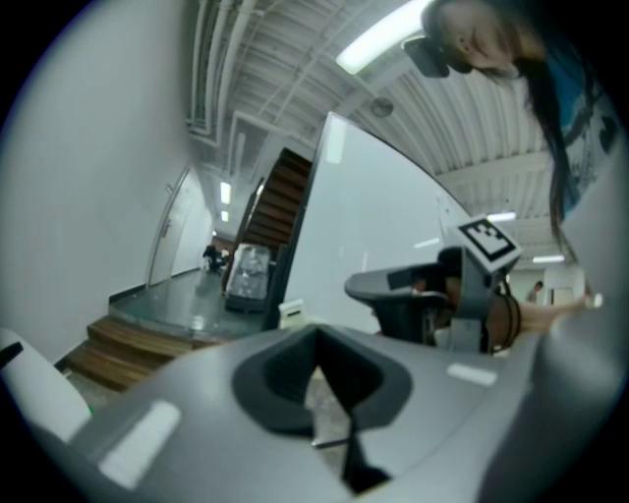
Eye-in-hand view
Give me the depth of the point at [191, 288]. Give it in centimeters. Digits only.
233.9
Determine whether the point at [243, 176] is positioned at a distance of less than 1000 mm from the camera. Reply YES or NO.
NO
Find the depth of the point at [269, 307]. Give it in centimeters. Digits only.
35.1
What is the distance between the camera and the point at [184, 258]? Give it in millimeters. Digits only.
2873
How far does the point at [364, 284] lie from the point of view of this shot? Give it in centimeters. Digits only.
14.6
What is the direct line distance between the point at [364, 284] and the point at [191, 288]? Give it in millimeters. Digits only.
3365
